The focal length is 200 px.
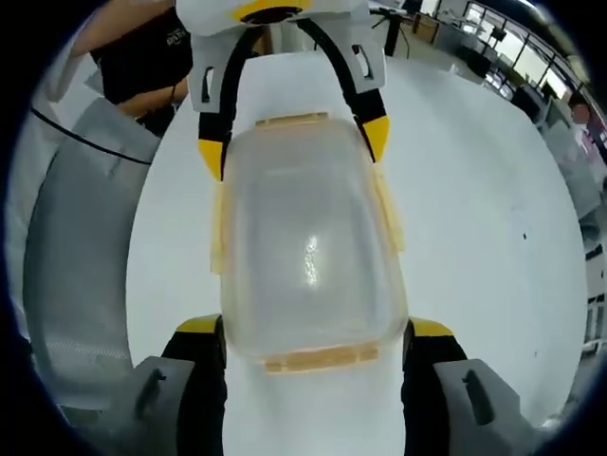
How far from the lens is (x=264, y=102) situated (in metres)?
0.27

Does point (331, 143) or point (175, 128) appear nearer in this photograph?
point (331, 143)

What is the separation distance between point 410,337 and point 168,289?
23.0 cm

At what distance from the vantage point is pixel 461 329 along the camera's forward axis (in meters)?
0.15

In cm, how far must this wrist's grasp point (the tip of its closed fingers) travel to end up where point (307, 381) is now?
8.6

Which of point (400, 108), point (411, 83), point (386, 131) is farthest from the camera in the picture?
point (411, 83)

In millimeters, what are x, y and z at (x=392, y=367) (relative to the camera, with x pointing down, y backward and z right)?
(130, -148, 78)

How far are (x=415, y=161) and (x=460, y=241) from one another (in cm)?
11.6

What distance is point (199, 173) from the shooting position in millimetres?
224

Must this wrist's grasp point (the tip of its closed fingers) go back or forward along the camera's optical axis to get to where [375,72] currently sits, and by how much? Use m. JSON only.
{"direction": "back", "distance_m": 0.037}

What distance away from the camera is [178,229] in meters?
0.20

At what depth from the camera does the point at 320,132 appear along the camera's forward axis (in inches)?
6.73

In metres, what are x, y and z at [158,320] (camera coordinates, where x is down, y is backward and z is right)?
(0.102, -0.165, -0.174)

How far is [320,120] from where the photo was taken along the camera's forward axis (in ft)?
0.57

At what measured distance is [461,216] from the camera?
0.20 meters

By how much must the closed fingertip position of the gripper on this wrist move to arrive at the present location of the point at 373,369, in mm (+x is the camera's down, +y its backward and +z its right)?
(73, -21, 47)

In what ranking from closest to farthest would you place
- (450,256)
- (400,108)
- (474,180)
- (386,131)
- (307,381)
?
(386,131), (307,381), (450,256), (474,180), (400,108)

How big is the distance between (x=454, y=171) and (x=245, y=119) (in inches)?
12.27

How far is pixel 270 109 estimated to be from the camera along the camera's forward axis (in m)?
0.26

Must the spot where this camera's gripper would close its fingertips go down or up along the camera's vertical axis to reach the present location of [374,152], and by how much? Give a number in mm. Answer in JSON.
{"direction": "up", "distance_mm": 116}

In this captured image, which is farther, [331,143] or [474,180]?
[474,180]

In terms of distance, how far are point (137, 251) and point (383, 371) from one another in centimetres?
31.9

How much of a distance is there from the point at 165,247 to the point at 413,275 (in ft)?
0.91

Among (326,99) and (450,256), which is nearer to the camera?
(450,256)

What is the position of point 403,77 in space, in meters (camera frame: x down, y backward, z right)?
(-0.333, -0.304, 0.202)

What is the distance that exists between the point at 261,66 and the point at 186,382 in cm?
50.4

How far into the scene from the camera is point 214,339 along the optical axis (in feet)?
0.25
